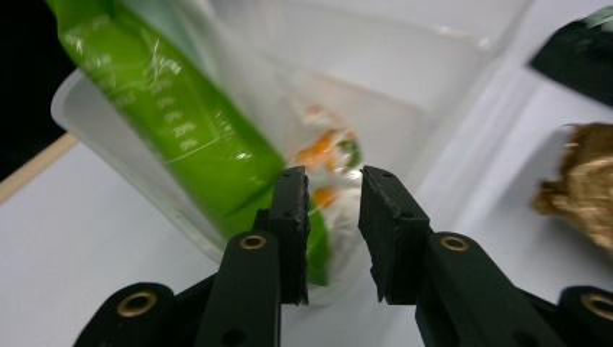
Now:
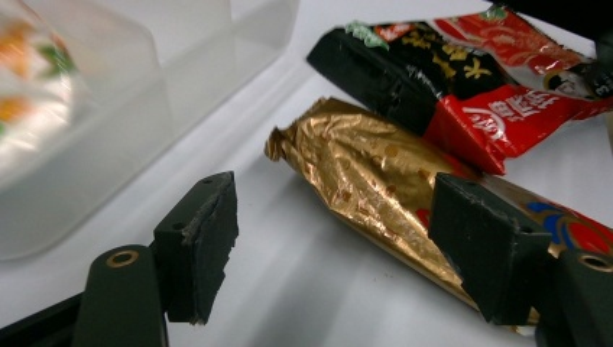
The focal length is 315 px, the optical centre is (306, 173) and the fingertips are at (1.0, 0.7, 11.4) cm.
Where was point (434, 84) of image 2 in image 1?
out of view
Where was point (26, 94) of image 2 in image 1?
[334, 184]
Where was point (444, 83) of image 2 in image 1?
out of view
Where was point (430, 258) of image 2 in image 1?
out of view
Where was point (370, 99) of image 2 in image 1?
out of view
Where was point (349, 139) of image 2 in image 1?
out of view
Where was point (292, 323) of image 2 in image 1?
out of view
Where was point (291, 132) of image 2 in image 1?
[563, 184]
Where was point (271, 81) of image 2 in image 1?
[492, 101]
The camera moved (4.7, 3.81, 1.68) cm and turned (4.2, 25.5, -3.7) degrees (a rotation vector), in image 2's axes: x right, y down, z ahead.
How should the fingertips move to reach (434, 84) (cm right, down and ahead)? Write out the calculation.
In image 1: out of view, so can't triangulate
Depth ≈ 18.3 cm
Right of the camera = (x - centre x) * depth / focal length = (434 - 306) * 18.3 / 315 = 7.4 cm
Down from the camera = (y - centre y) * depth / focal length = (84 - 173) * 18.3 / 315 = -5.2 cm
Offset = (right, down, depth) - fingertips = (7.4, -5.2, 18.3) - (1.0, 0.7, 11.4) = (6.4, -5.9, 6.9) cm
Between the fingers? no
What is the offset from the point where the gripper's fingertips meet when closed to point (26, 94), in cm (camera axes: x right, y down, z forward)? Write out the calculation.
In image 1: (334, 184)
Lens distortion: small
With the camera's turn undone = (334, 184) rotated by (-4.2, -25.5, 3.7) degrees = (187, 206)
Shift in x = 187 - 26 = 161 px
Pixels from centre = 187 - 306 = -119 px
Depth = (focal length * move right - pixels from centre * move ahead) / shift = (315 * 4.7 - (-119) * 1.68) / 161 = (1480.5 - (-199.92)) / 161 = 1680.42 / 161 = 10.4 cm
Right of the camera = (x - centre x) * depth / focal length = (26 - 306) * 10.4 / 315 = -9.2 cm
Down from the camera = (y - centre y) * depth / focal length = (94 - 173) * 10.4 / 315 = -2.6 cm
Offset = (right, down, depth) - fingertips = (-9.2, -2.6, 10.4) - (1.0, 0.7, 11.4) = (-10.2, -3.3, -1.0) cm
Between the fingers? no
